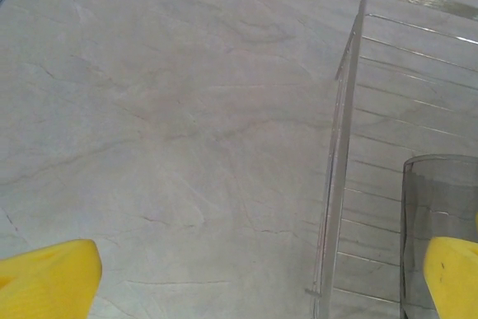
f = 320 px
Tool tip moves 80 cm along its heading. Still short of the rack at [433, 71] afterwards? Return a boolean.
false
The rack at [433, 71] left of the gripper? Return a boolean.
false
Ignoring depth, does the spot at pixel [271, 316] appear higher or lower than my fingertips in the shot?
lower
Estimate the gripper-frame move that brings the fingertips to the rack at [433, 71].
right: 22.6 cm; down: 3.7 cm; forward: 34.3 cm
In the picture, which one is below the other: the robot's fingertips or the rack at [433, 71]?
the robot's fingertips
